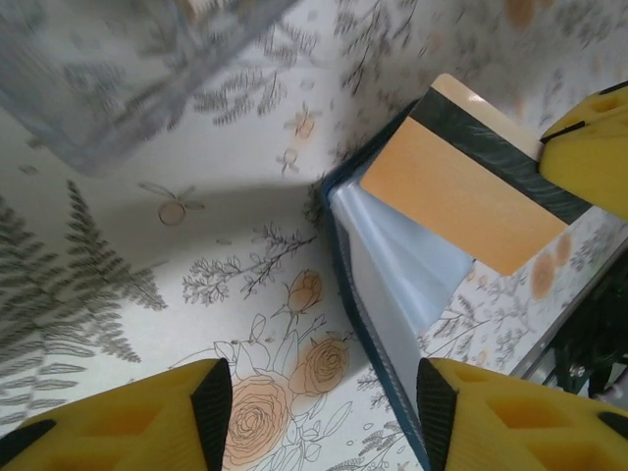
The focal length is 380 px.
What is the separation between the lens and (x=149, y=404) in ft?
0.227

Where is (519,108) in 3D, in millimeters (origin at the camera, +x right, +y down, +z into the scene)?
(138, -87, 259)

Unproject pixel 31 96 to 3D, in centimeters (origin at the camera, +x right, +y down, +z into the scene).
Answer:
(-7.9, -3.8, 10.4)

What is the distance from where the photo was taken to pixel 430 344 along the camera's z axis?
22.5 centimetres

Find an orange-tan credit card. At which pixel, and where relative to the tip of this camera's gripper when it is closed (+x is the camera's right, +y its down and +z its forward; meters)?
[461,196], offset (0.056, -0.050, 0.059)

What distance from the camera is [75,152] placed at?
0.366ft

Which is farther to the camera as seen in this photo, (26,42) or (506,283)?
(506,283)

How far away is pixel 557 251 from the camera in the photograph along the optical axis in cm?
31.8

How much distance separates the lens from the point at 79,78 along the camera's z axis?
0.110 meters

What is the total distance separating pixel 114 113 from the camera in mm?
117

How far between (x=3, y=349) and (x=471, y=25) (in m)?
0.259

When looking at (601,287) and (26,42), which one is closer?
(26,42)

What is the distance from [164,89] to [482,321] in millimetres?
234

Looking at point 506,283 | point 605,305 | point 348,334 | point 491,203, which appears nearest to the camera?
point 491,203

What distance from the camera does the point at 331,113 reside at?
6.51 inches

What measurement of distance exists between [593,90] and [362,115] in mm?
276

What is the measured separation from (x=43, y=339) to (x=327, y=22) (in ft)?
0.507

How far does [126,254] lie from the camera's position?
4.83 inches
